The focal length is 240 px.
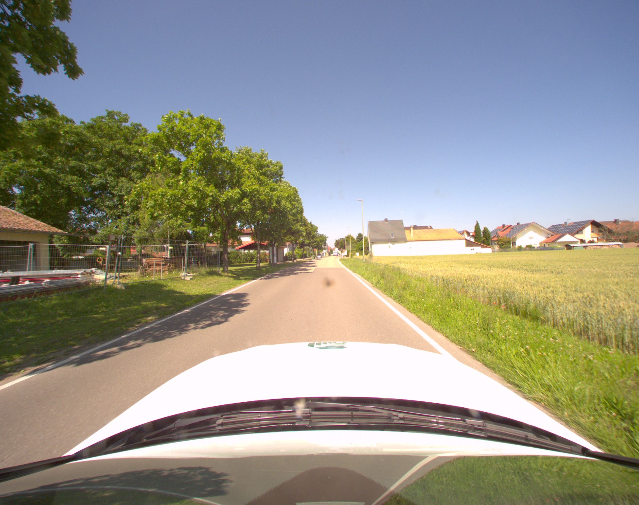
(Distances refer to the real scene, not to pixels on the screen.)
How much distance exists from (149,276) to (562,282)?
55.3 feet

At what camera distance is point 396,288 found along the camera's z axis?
347 inches

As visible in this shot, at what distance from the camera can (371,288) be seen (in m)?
9.96

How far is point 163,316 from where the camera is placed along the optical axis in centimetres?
659

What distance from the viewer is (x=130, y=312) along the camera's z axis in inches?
261

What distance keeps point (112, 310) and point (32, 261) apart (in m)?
19.0

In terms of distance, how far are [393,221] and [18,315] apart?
66231 mm

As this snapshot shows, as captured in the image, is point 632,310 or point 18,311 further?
point 18,311

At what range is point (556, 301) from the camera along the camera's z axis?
4.79 meters

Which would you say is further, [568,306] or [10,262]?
[10,262]

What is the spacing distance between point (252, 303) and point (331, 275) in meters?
8.37

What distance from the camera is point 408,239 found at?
62.2m

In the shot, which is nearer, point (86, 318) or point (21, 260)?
point (86, 318)

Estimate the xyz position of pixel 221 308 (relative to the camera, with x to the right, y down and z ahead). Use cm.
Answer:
(-307, 169, 720)

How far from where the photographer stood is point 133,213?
23.4 metres

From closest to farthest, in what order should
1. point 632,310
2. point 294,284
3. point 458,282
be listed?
1. point 632,310
2. point 458,282
3. point 294,284

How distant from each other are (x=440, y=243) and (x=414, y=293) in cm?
6128

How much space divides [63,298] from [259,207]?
942 centimetres

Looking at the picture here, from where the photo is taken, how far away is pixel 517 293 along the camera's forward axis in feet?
19.6

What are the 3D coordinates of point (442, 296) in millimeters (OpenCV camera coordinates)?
(3021, 1131, 6069)

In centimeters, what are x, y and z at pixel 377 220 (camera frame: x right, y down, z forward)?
(1465, -825, 6579)

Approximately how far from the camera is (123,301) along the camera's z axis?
294 inches

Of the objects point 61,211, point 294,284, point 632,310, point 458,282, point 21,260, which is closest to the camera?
point 632,310
